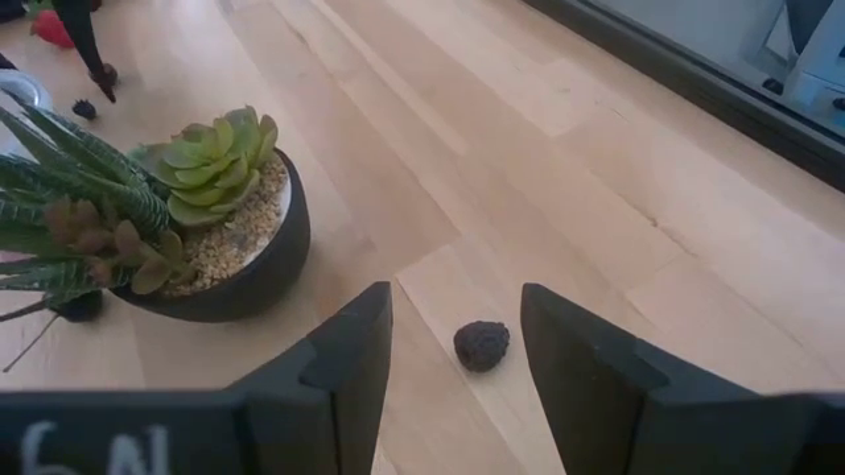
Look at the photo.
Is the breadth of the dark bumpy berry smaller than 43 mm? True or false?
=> true
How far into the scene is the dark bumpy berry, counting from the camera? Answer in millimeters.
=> 201 mm
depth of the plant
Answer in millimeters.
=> 189 mm
